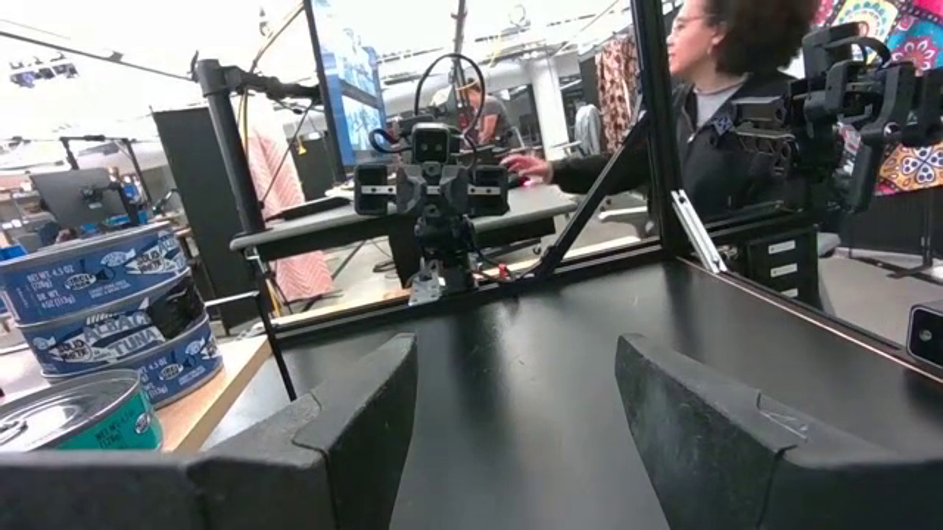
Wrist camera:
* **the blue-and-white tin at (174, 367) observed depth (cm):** 26.7
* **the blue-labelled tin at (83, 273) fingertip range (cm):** 24.3
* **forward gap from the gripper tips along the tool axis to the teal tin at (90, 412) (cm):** 7.1
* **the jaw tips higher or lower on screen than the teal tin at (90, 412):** higher
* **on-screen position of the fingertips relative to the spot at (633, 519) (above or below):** above
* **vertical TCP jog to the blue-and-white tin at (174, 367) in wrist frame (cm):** 8.8 down
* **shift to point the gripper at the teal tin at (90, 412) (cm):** 17.4 left / 7.1 down
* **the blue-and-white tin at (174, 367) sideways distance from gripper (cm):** 18.1 left
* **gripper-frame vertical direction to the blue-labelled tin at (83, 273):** down
